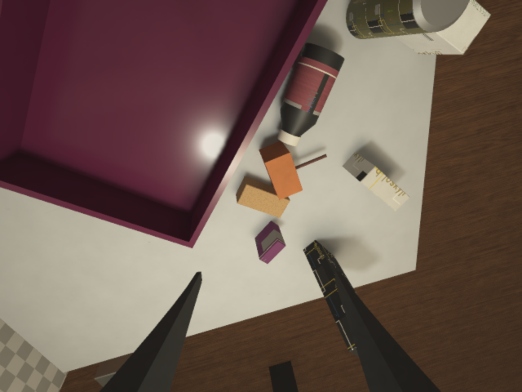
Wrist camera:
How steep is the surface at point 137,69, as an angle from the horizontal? 0 deg
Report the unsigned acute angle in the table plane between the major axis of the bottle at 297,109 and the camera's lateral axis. 69 deg
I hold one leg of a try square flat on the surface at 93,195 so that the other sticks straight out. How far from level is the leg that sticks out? 0 deg
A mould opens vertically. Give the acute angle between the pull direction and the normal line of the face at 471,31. 0 deg
